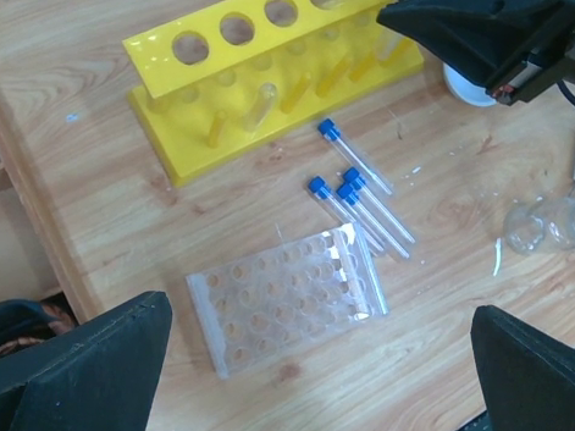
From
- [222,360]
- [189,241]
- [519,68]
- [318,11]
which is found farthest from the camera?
[189,241]

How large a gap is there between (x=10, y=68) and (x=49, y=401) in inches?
14.37

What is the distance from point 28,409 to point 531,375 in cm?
9.1

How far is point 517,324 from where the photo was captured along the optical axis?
0.384 ft

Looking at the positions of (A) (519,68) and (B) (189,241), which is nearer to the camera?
(A) (519,68)

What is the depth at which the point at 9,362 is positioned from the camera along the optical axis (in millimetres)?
96

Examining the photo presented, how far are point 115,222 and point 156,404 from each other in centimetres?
13.5

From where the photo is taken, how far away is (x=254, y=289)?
39.8 centimetres

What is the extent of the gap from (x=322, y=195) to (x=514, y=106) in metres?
0.209

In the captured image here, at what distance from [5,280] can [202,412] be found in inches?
6.46

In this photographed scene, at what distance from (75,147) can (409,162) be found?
26.3cm

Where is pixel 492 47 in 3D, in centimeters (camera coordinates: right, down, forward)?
(12.0, -9.8, 30.4)

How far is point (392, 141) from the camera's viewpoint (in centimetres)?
44.7

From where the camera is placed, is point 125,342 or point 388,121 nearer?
point 125,342

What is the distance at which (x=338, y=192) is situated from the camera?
1.390 feet

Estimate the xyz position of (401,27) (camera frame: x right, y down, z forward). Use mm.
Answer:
(71, -116, 327)

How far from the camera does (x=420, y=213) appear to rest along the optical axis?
1.456 feet

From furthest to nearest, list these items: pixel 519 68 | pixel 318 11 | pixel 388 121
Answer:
pixel 388 121
pixel 318 11
pixel 519 68

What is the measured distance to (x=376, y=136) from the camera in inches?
17.48

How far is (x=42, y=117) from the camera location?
1.276 ft

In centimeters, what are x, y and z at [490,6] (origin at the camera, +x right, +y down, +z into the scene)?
(10.6, -10.9, 27.4)

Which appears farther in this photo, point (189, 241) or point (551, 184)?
point (551, 184)

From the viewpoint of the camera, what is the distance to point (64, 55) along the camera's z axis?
398 mm
